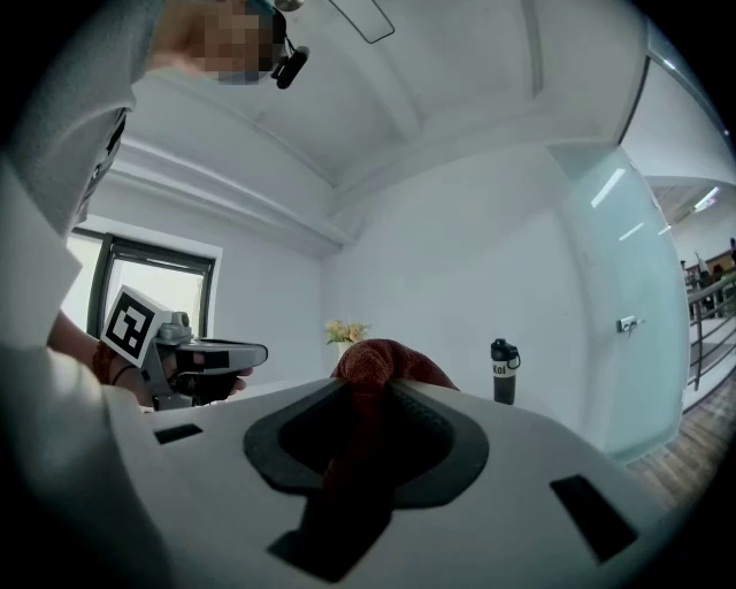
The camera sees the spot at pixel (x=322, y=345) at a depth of 68.9 inches.
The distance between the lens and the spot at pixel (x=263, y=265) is 55.0 inches.
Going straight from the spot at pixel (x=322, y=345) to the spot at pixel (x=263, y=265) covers 38.8 inches.
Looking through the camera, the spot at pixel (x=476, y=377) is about 37.1 inches away.
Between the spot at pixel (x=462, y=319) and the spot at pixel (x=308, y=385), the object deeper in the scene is the spot at pixel (x=462, y=319).
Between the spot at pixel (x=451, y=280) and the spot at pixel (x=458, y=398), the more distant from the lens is the spot at pixel (x=451, y=280).
